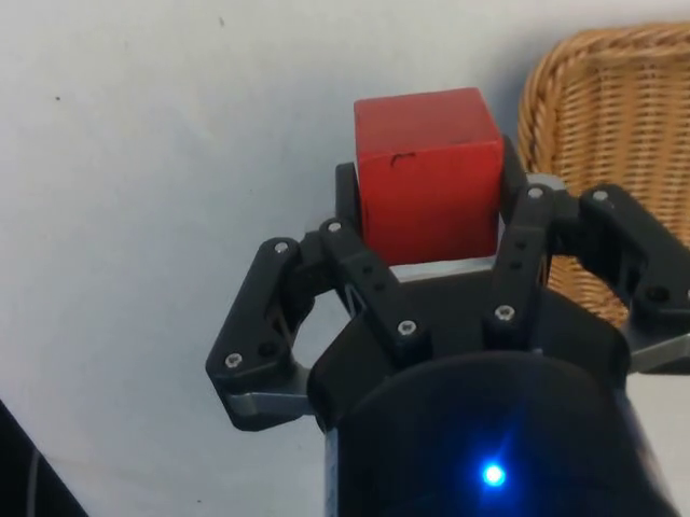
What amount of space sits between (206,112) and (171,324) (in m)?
0.180

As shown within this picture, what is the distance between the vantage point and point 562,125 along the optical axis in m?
0.386

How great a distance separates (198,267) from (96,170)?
95 mm

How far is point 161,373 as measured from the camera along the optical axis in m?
0.537

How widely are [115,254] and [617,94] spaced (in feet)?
1.123

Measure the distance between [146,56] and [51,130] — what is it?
83mm

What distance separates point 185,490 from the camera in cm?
63.0

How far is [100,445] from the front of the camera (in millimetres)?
595

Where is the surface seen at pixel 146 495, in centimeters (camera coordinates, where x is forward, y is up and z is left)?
(63.8, -21.8, 19.4)

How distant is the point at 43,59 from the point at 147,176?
8.9 cm

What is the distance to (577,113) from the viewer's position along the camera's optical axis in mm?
381

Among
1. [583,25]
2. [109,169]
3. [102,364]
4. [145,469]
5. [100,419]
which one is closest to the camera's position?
[583,25]

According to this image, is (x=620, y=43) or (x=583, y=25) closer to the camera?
(x=620, y=43)

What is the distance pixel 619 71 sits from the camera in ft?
1.202

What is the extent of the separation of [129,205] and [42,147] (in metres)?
0.063

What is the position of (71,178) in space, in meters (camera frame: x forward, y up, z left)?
(0.433, 0.060, 0.180)

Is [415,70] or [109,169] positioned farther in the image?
[109,169]

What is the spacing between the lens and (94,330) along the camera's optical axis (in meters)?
0.512

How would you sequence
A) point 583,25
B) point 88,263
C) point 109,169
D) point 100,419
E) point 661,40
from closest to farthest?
point 661,40, point 583,25, point 109,169, point 88,263, point 100,419

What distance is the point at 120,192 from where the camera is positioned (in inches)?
17.22

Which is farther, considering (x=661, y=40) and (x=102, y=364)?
(x=102, y=364)

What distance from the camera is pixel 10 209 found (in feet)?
1.473

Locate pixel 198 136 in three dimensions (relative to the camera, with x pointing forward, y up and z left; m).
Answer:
(0.412, 0.084, 0.093)
